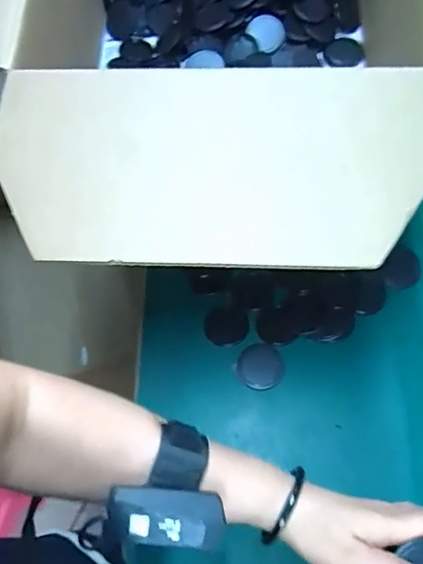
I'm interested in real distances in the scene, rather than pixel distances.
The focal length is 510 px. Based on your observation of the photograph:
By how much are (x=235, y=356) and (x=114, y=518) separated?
12.14 inches

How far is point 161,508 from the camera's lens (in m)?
0.290

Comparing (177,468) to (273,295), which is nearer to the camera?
(177,468)

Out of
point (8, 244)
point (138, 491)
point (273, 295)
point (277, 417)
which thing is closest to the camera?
point (138, 491)

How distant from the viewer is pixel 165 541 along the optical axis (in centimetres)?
28.2

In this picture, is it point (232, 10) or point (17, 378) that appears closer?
point (17, 378)

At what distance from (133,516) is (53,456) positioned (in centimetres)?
6.5

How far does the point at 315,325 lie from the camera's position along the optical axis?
0.578m

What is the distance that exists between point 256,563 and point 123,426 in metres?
0.250

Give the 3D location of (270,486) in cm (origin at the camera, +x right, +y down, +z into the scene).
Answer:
(4.2, 14.4, 34.1)

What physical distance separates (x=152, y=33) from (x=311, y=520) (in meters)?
0.736

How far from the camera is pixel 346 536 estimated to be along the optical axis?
321 mm

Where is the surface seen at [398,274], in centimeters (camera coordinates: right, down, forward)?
(21.7, -0.6, 59.3)

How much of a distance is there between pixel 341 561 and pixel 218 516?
0.316 feet

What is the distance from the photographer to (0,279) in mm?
1207

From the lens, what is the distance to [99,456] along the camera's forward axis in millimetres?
314

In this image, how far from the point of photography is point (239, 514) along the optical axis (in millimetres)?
330

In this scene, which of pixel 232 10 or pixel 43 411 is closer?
pixel 43 411

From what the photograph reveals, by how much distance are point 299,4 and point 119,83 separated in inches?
17.53

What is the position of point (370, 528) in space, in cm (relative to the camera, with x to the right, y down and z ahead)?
(10.8, 16.6, 32.3)

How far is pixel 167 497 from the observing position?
11.71 inches

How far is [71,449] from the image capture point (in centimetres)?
30.9

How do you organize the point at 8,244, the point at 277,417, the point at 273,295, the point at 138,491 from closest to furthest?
the point at 138,491
the point at 277,417
the point at 273,295
the point at 8,244
